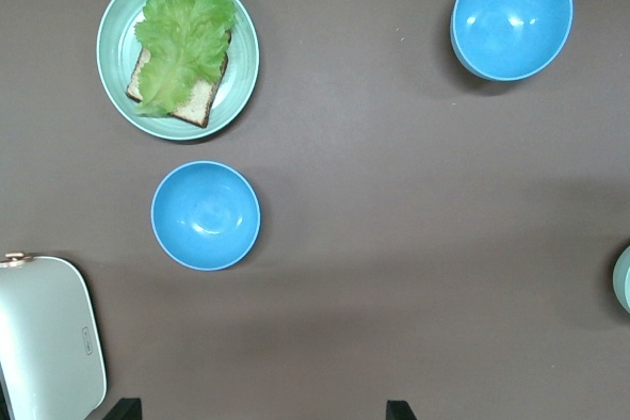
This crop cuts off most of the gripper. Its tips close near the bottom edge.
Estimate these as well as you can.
Sideways distance, fingertips to the blue bowl at pixel (205,205)? (Unit: inches) left 4.2
How much more must the gripper move forward for its fingers to be level with the blue bowl at pixel (205,205)? (Unit: inches) 15.5
Estimate the distance from the fingertips to the toaster. (Unit: inches) 15.2
